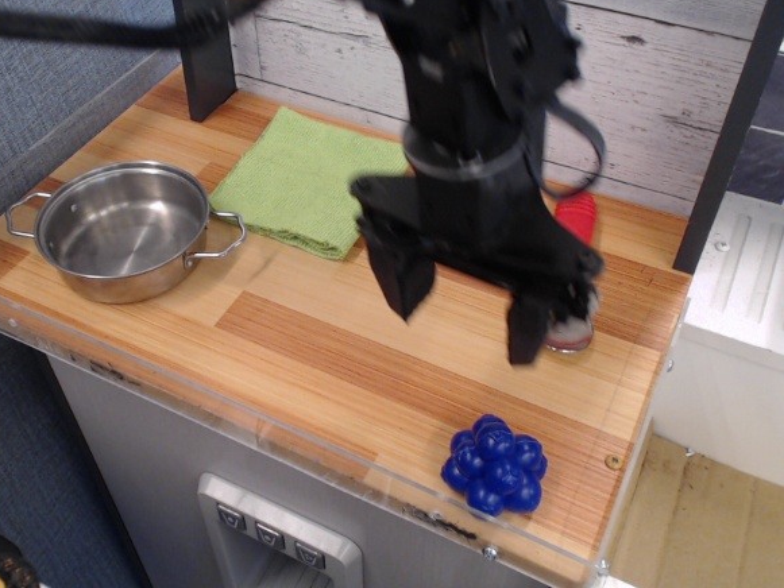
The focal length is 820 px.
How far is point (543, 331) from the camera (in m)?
0.302
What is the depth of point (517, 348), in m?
0.323
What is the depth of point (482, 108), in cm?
24.3
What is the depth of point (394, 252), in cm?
32.2
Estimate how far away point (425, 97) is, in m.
0.251
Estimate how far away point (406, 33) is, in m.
0.253
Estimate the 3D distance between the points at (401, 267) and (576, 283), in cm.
7.3
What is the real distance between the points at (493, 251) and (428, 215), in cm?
2.6
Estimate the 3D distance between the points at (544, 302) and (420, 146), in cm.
7.5
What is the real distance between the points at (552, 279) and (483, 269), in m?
0.028
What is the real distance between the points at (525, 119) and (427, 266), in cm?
11.7
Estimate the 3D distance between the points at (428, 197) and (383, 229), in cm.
4.3
